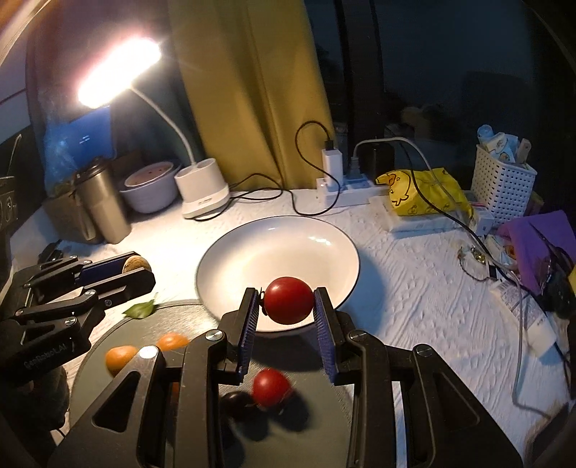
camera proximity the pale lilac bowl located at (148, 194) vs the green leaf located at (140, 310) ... The green leaf.
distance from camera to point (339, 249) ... 26 cm.
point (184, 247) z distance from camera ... 32 cm.
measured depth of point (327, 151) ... 35 cm.
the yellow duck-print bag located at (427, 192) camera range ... 25 cm.
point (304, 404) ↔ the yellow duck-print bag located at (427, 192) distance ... 28 cm.
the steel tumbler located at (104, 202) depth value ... 30 cm.
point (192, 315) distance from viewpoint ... 22 cm.
